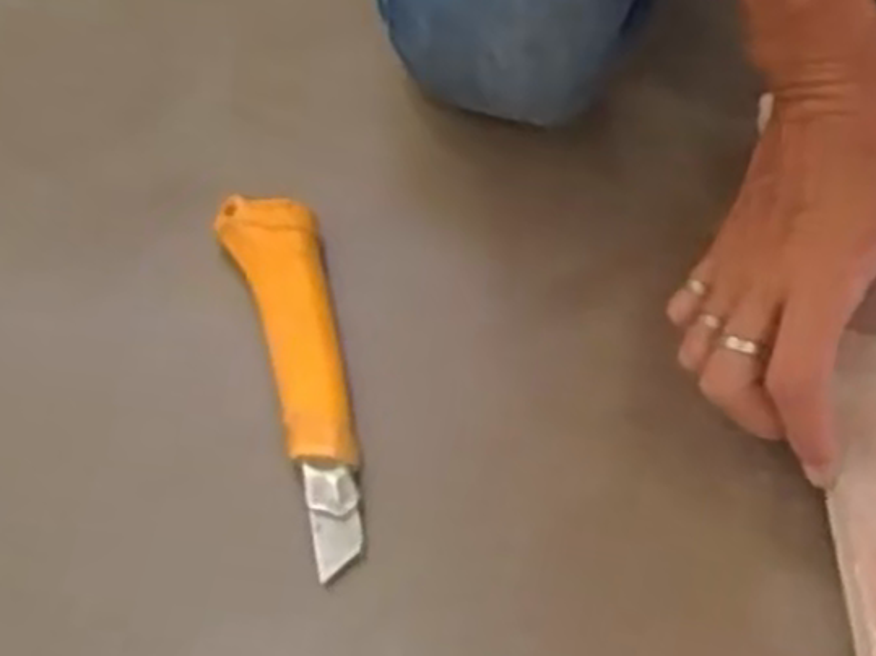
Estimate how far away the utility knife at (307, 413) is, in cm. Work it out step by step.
Opposite edges: (255, 198), (361, 558)
Real size across the line of sight: about 15.1 cm
Size in the image = sqrt((361 - 255)^2 + (558 - 198)^2) = 375 px
Focal length: about 1230 px
Depth = focal length * real size / size in the image = 1230 * 15.1 / 375 = 49.5 cm
